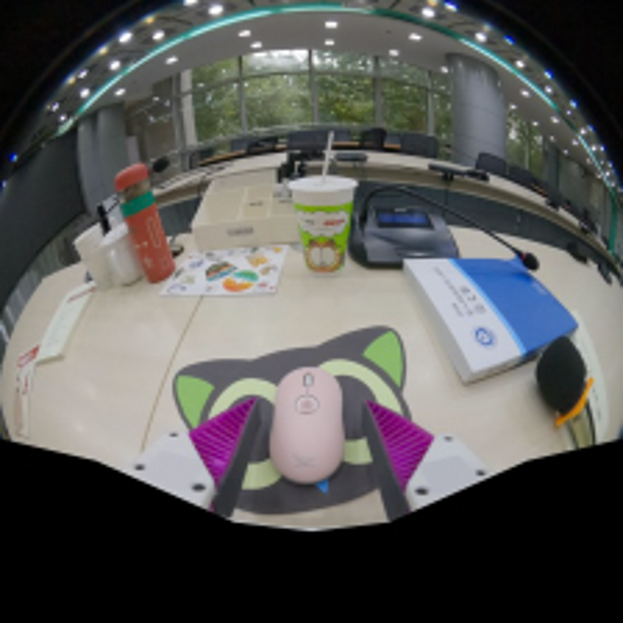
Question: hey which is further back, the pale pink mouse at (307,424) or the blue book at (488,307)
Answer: The blue book

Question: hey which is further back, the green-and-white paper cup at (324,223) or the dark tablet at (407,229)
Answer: The dark tablet

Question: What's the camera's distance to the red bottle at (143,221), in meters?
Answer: 0.309 meters

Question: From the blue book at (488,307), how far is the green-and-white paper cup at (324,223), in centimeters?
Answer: 24.0 centimeters

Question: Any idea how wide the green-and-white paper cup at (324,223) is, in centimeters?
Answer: 6.5 centimeters

